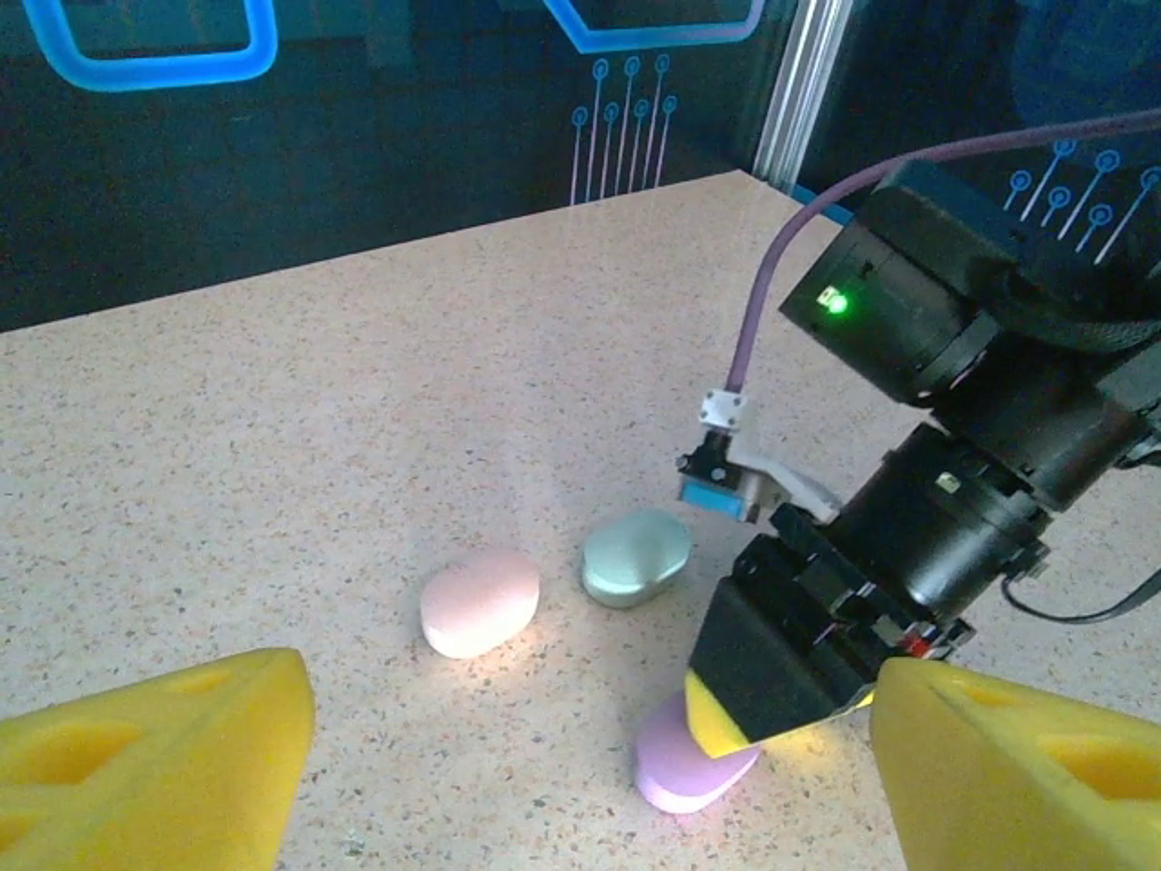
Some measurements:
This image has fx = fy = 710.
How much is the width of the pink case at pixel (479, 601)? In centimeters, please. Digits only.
4.2
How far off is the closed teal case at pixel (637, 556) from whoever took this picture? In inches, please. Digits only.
14.0
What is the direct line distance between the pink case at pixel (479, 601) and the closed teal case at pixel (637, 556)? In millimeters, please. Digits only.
82
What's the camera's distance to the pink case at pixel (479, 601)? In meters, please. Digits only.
0.326
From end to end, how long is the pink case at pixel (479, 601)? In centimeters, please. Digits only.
6.0
